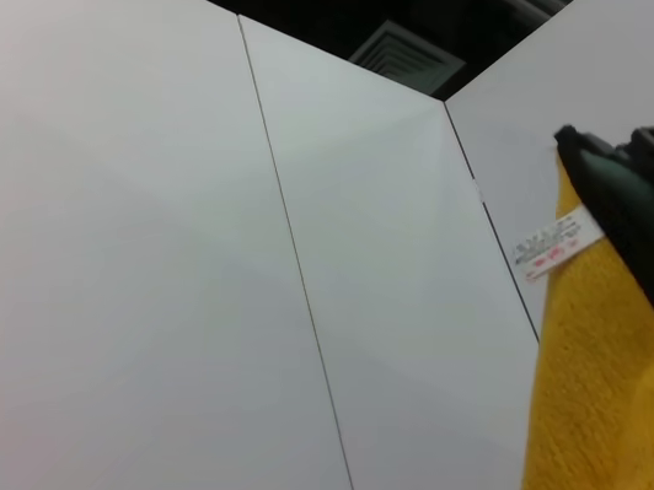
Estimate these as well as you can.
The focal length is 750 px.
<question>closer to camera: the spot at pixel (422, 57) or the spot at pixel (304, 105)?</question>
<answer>Closer: the spot at pixel (304, 105)</answer>
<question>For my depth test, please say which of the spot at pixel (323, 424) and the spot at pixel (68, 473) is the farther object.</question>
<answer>The spot at pixel (323, 424), by depth.</answer>
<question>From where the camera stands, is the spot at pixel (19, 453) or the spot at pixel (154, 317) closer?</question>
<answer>The spot at pixel (19, 453) is closest.</answer>
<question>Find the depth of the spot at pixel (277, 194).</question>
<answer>Depth: 757 mm.</answer>
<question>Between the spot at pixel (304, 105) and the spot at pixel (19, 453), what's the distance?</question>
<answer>Straight line: 546 mm.</answer>
